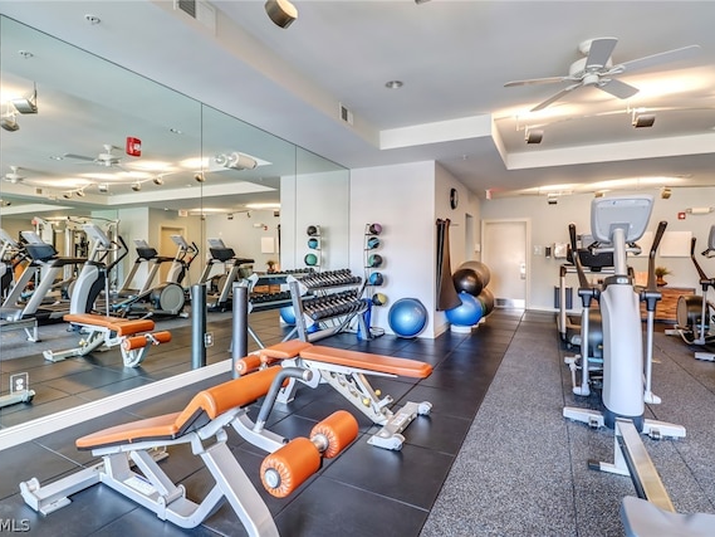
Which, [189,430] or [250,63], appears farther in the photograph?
[250,63]

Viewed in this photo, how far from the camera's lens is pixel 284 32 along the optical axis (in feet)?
9.70

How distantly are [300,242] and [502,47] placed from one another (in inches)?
145

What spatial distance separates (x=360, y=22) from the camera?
286 centimetres

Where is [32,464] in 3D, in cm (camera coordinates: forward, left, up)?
(229, 197, -118)

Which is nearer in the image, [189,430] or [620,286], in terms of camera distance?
[189,430]

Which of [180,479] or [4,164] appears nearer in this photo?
[180,479]

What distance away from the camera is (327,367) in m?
2.79

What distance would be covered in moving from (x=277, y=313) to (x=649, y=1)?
18.1 ft

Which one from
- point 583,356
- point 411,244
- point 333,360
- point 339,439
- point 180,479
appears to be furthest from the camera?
point 411,244

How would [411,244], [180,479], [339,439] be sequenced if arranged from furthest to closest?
[411,244], [180,479], [339,439]

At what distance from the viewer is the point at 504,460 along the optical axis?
247 cm

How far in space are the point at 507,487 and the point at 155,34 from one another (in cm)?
344

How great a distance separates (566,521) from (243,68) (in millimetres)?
3493

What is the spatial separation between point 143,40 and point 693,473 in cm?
434

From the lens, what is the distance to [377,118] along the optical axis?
4814 millimetres

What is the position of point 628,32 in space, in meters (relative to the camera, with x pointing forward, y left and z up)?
(3.06, -2.06, 1.80)

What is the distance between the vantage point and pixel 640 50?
3.34 metres

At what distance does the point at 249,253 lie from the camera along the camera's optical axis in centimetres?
513

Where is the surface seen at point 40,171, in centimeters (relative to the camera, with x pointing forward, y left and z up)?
(309, 258, 79)

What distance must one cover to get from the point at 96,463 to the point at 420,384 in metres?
2.72

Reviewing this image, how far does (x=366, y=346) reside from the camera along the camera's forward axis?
539 cm

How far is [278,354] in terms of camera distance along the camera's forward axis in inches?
111
